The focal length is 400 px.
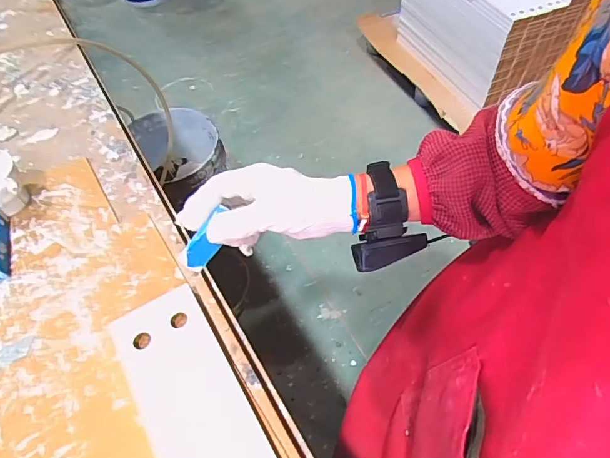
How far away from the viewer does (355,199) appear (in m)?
0.352

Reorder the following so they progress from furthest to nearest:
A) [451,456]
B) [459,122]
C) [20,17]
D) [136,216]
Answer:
[459,122], [20,17], [136,216], [451,456]

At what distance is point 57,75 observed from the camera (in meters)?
0.594

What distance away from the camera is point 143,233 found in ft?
1.397

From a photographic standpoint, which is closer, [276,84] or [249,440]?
[249,440]

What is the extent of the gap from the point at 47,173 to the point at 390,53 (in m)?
1.531

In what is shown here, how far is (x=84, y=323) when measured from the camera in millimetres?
372

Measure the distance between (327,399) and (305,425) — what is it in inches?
3.30

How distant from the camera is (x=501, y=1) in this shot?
4.047 feet

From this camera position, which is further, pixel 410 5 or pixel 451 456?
pixel 410 5

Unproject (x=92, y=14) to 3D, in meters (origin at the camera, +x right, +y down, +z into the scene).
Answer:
(-1.194, -1.209, 2.289)

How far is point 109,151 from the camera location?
0.500 metres

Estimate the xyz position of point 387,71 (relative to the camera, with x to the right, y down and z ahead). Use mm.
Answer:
(382, -731, 1816)

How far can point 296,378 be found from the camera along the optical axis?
1.112 metres

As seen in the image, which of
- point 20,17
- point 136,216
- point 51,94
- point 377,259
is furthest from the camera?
point 20,17

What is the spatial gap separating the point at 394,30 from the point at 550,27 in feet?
2.233

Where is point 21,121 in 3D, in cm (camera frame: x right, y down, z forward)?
(-36.8, -14.1, 54.0)

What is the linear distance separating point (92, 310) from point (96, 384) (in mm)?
69

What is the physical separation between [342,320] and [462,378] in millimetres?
878

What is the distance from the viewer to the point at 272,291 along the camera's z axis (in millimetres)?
1230

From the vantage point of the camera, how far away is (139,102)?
195.5 cm

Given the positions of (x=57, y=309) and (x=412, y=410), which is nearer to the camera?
(x=57, y=309)

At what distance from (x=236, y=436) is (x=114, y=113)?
42.6 centimetres
